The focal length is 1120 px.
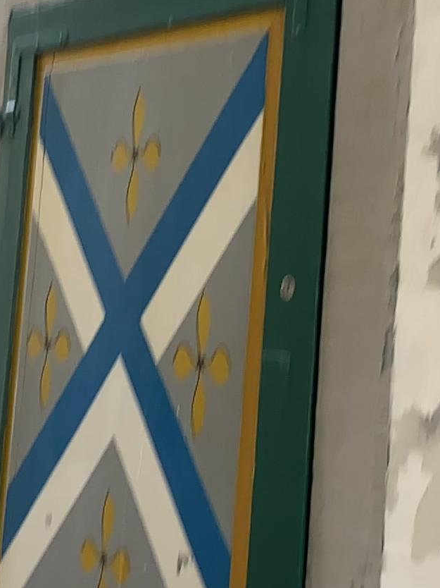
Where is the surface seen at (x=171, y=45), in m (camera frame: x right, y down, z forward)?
(-0.09, -0.48, 2.17)

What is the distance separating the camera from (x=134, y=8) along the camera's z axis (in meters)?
2.25

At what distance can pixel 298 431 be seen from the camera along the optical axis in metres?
1.85

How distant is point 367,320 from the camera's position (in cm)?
178

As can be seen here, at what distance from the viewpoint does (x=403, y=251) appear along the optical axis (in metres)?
1.74

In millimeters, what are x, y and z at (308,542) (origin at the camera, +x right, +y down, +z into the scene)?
(140, 393, 1820)

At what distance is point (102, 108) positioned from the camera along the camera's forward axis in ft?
7.56

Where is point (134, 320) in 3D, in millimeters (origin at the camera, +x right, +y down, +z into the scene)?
(-165, 50, 2161)

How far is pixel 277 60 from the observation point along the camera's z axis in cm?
196

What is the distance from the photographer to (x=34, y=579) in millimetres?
2291

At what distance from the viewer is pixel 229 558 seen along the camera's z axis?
193cm

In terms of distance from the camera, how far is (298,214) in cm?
189
